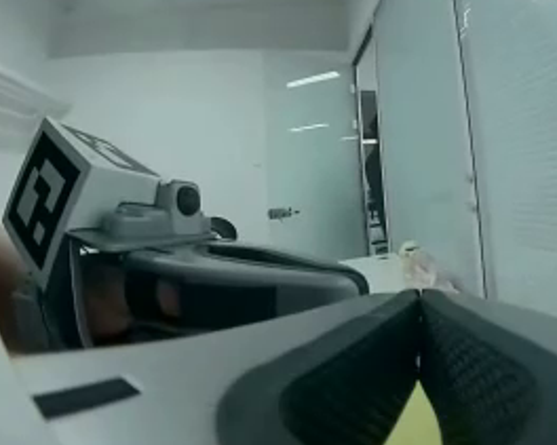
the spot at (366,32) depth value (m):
2.09
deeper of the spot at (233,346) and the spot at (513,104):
spot at (513,104)
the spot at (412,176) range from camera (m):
1.41
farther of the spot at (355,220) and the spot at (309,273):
spot at (355,220)
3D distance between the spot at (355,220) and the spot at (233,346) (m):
2.87
